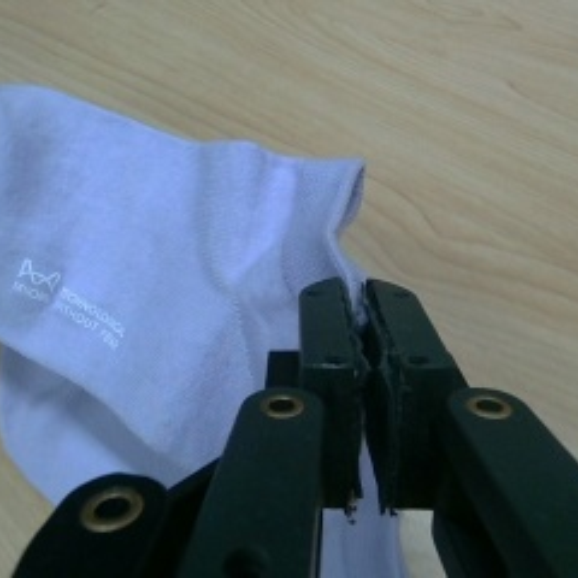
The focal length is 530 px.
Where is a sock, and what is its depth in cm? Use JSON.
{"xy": [121, 244], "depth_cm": 14.8}
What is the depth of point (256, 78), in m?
0.292
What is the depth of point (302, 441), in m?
0.063
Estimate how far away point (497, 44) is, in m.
0.292
